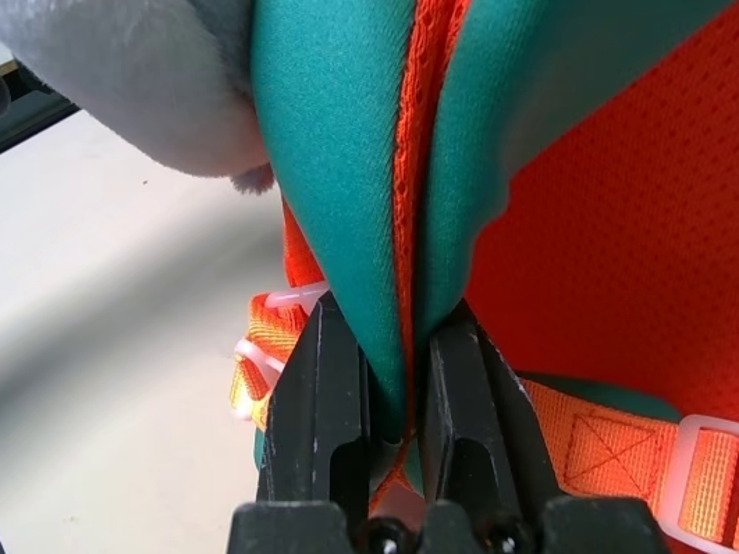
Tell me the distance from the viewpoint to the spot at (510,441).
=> 8.1 centimetres
